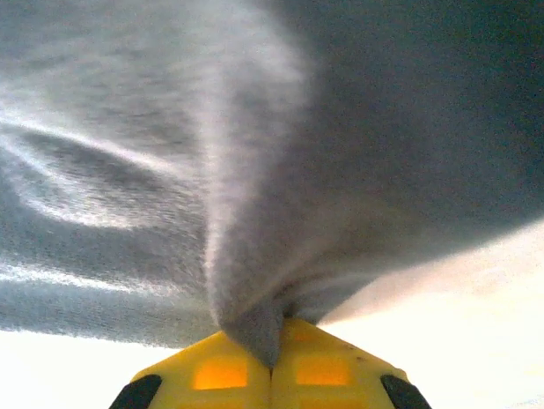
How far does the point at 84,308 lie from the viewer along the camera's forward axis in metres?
0.09

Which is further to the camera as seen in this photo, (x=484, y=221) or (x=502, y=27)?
(x=484, y=221)

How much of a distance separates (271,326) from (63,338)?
0.07m

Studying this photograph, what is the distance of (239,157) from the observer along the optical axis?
6.5cm

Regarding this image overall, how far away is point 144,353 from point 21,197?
6.0 centimetres

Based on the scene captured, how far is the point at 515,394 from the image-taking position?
12.7 centimetres

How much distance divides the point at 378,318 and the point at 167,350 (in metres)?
0.06

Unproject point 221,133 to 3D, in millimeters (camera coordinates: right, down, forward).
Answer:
(-9, -13, 62)

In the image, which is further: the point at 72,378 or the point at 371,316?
the point at 72,378

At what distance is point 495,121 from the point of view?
0.06m

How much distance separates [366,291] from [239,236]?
0.119 ft

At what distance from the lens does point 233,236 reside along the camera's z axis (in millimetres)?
76

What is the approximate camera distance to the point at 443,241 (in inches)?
3.00

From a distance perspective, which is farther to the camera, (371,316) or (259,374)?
(371,316)

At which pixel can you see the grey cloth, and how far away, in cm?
(253, 167), 6.6 cm

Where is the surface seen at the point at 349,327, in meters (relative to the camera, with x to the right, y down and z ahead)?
(0.022, 0.035, 0.099)

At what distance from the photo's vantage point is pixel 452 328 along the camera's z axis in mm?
98

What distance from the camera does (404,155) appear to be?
0.06 meters
